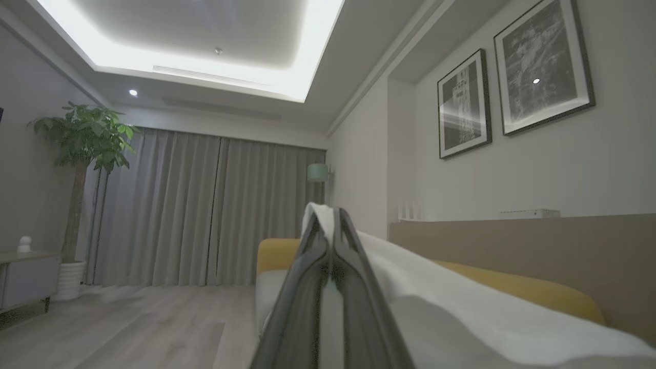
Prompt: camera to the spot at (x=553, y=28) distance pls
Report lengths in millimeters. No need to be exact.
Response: 1116 millimetres

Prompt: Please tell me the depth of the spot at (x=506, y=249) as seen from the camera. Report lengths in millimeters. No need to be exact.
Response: 1020 millimetres

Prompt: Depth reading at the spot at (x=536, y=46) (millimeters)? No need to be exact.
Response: 1194 millimetres

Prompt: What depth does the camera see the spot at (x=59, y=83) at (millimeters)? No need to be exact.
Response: 2325 millimetres

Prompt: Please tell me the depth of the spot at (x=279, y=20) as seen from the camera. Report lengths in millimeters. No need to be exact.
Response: 2107 millimetres

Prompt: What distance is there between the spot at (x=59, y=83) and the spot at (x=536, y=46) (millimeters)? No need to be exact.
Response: 3890 millimetres

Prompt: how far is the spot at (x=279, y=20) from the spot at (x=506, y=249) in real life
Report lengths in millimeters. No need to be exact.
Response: 2345 millimetres

